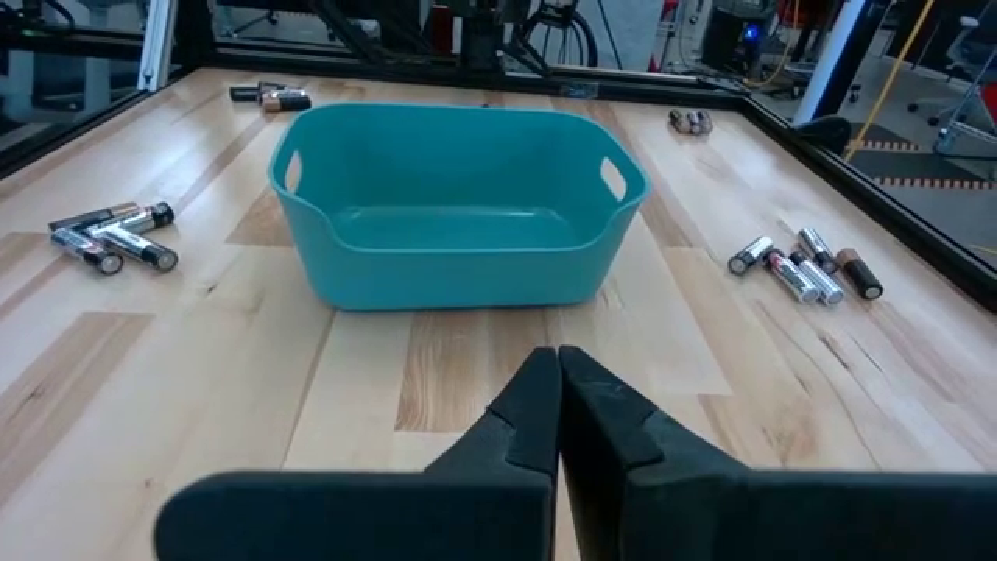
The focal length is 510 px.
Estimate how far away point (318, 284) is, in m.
0.282
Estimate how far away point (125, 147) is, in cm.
43.7
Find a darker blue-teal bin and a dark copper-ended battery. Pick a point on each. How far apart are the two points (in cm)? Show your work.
Darker blue-teal bin: pixel (455, 211), depth: about 39.9 cm
Dark copper-ended battery: pixel (866, 285), depth: about 35.2 cm
Offset in the image plane: about 29.9 cm
Depth offset = 39.9 - 35.2 = 4.7 cm
Straight-line distance = sqrt(offset in the image plane^2 + depth offset^2) = sqrt(29.9^2 + 4.7^2) = 30.3 cm
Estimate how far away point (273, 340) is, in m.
0.270
